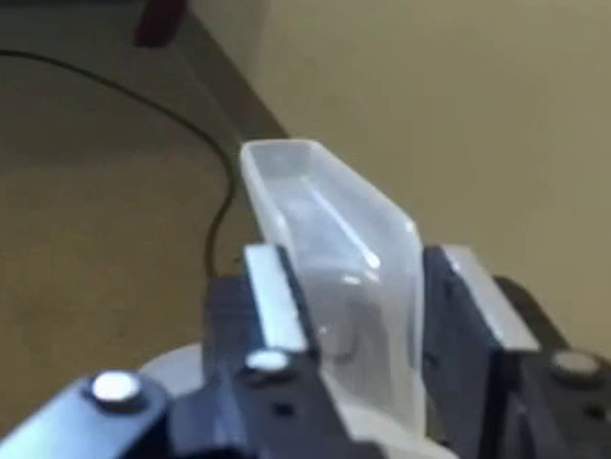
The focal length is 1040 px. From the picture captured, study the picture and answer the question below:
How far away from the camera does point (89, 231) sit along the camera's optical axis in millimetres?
1785

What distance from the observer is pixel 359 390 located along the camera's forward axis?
0.17 meters

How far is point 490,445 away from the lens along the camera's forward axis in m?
0.14

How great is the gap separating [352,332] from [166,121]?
194.2 cm

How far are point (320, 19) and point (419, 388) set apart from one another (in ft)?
5.31

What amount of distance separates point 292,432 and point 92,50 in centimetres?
212.0

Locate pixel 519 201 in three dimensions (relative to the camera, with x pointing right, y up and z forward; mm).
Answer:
(287, 39, 1466)

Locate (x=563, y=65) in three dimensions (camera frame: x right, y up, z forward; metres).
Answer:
(0.324, 0.209, 1.374)

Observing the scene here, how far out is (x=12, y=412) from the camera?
147.3 cm

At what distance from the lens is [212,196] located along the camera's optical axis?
197.6cm

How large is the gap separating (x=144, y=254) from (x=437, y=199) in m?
0.53

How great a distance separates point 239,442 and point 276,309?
3.2 centimetres

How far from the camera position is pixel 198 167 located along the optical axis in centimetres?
201.8

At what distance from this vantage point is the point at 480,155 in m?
1.51

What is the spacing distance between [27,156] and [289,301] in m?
1.79

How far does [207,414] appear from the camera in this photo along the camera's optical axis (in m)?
0.13

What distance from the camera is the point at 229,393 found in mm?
126

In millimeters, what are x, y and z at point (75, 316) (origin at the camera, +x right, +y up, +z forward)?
(-370, -141, 1642)
